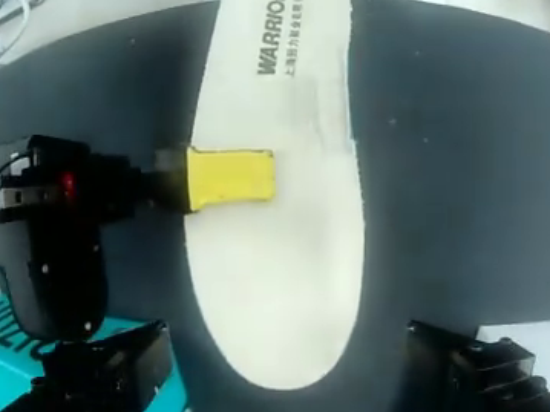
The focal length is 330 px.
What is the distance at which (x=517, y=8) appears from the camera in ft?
2.590

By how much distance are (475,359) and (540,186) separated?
33.5 centimetres

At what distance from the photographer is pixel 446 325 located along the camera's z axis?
0.322m

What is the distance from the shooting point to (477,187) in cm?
29.1

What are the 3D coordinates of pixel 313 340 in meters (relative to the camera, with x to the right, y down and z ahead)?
(0.018, 0.065, 0.145)

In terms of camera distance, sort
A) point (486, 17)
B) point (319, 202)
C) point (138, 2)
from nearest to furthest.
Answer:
point (319, 202) → point (486, 17) → point (138, 2)

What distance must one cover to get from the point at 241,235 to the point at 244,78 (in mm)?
73

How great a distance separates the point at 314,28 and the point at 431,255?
0.865 feet

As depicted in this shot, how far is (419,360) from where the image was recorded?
0.084m

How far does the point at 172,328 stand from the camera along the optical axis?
1.233ft

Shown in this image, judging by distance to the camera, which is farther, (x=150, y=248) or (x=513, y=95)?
(x=150, y=248)

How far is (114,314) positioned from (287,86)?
392mm

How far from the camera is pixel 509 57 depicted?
25.7cm

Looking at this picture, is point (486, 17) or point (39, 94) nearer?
point (486, 17)

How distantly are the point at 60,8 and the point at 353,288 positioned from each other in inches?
67.29

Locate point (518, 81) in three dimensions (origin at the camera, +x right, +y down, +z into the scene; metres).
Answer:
(0.264, -0.139, 0.261)

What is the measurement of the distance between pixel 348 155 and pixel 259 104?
0.046 metres

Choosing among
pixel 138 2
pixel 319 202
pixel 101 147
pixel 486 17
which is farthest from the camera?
pixel 138 2

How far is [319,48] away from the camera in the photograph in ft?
0.460

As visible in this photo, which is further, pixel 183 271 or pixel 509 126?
pixel 183 271

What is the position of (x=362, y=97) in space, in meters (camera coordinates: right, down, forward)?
(0.084, -0.106, 0.294)

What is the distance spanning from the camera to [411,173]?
0.300 meters

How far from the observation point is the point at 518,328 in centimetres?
29.6
